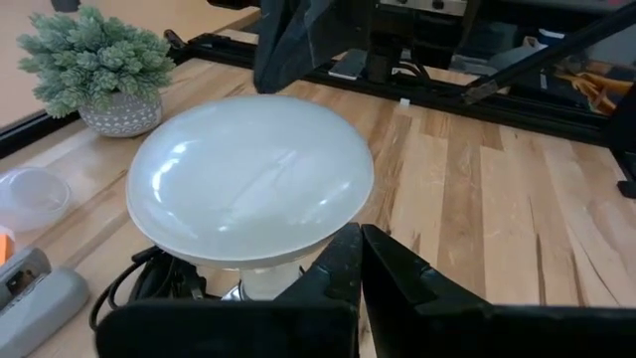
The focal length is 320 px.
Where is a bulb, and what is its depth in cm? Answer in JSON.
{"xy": [250, 179], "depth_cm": 11.3}
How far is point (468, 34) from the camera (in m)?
0.180
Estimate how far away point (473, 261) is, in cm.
30.4
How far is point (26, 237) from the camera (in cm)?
29.1
